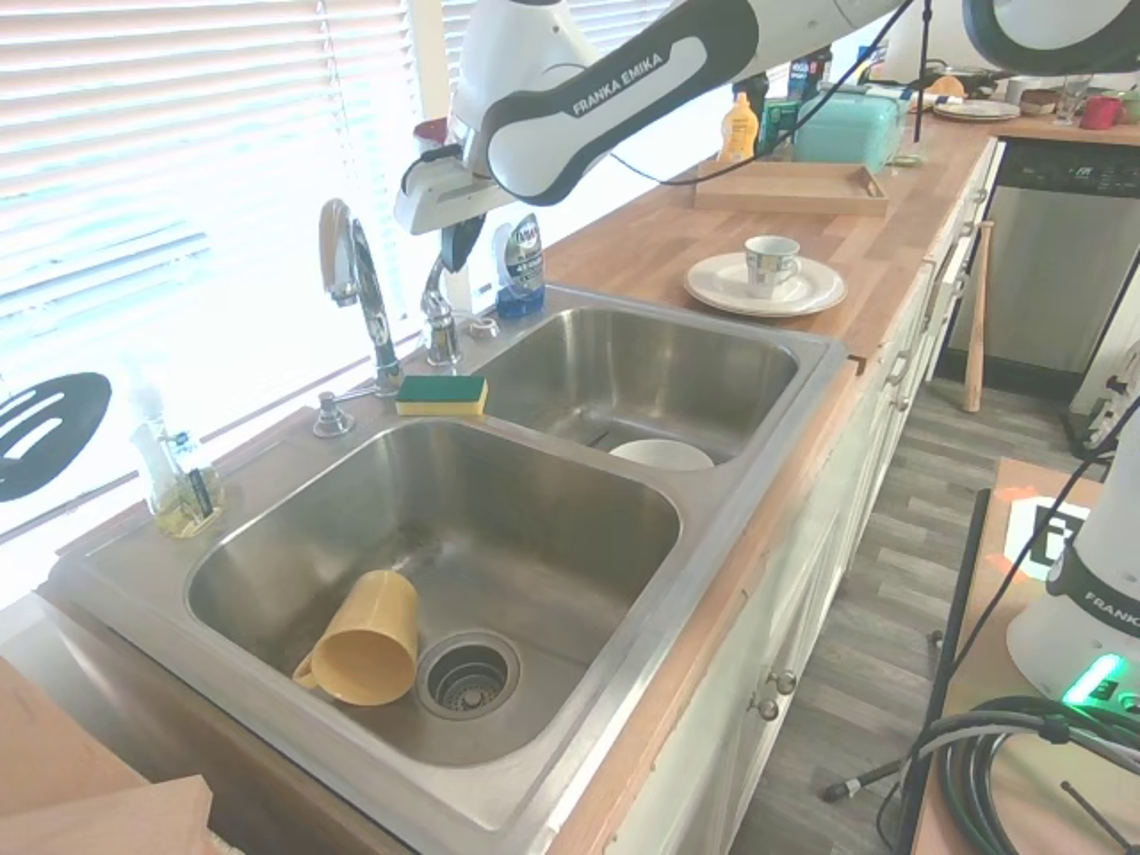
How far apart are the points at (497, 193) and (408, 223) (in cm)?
12.3
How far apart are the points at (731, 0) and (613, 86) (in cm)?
10.2
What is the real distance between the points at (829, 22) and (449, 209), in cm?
41.7
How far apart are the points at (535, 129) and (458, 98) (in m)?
0.161
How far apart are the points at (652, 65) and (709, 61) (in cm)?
4.3
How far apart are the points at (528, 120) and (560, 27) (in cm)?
11.8
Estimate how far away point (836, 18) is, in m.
0.514
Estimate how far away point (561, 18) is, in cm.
63.5
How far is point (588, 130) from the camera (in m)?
0.579
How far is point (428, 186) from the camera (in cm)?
72.1
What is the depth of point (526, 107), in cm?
58.6
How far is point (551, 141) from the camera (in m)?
0.590
